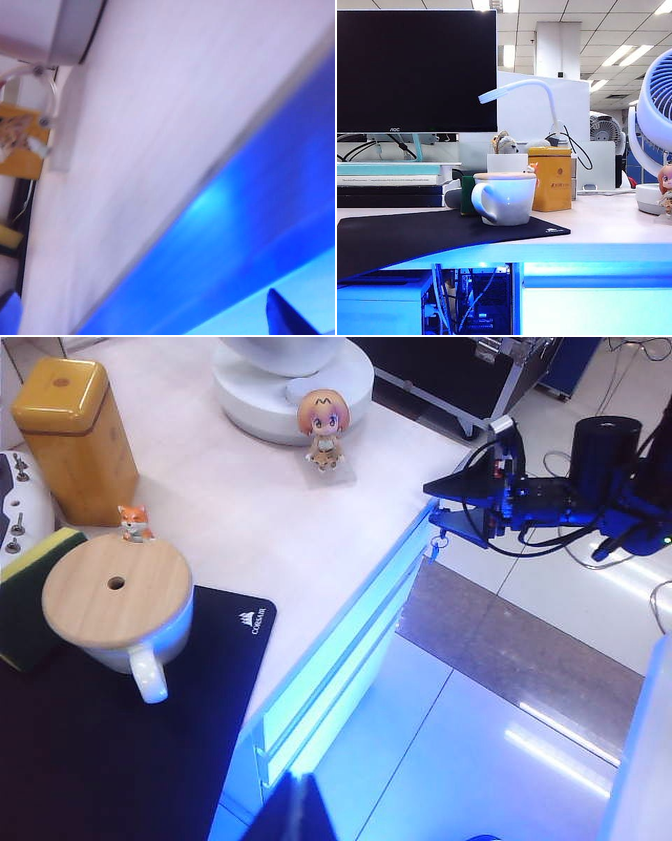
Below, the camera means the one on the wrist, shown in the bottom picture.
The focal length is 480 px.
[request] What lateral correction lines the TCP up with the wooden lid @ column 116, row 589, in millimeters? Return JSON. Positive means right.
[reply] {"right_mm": -166}
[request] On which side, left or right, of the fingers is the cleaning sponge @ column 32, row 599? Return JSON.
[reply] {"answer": "left"}
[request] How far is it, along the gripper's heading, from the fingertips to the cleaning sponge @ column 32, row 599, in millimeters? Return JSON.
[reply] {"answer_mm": 256}
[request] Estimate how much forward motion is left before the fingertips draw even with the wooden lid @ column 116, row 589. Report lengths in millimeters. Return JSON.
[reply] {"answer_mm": 253}
